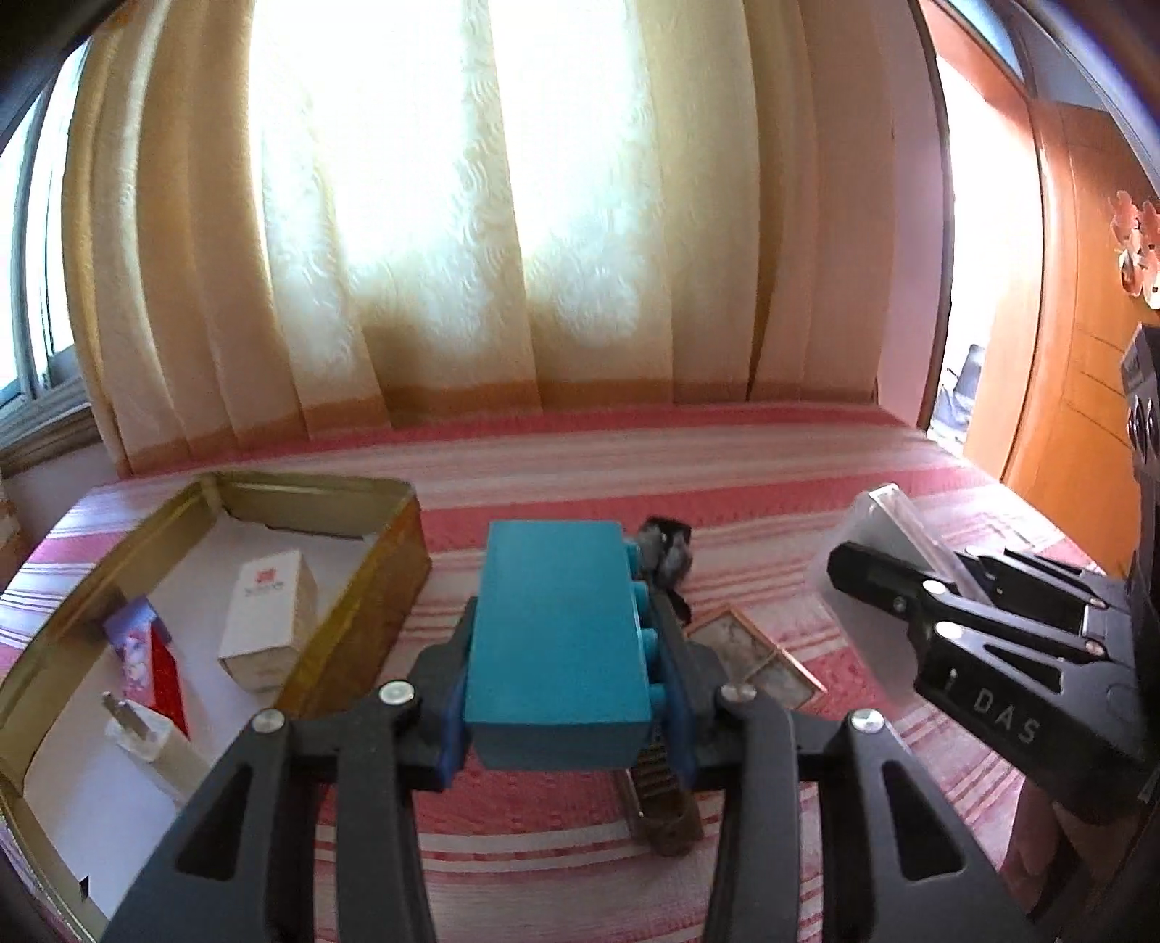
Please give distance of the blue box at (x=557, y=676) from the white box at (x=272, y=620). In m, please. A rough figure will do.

~0.16 m

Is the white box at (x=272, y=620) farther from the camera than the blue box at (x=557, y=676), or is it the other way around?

The white box

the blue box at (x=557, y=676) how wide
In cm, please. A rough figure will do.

~4 cm

